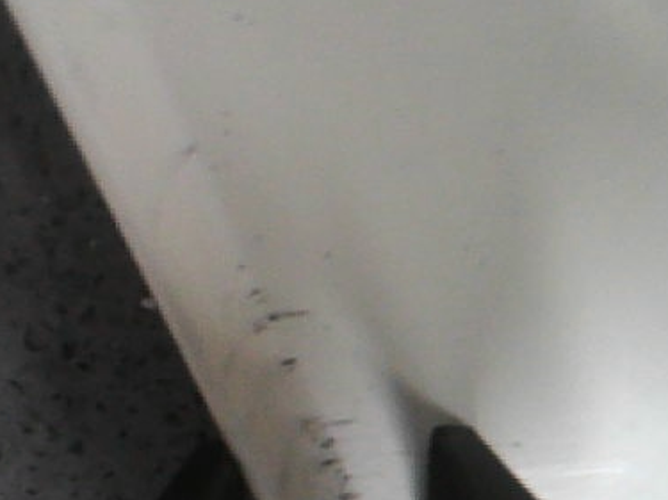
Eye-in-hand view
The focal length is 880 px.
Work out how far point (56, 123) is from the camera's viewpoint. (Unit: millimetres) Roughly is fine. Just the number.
125
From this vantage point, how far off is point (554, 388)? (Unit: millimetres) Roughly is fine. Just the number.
126
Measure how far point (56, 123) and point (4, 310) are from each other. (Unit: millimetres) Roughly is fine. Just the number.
30
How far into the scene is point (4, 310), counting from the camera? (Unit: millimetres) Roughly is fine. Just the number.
133
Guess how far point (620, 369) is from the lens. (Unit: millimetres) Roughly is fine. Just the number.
125
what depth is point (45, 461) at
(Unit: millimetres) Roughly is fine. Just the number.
138
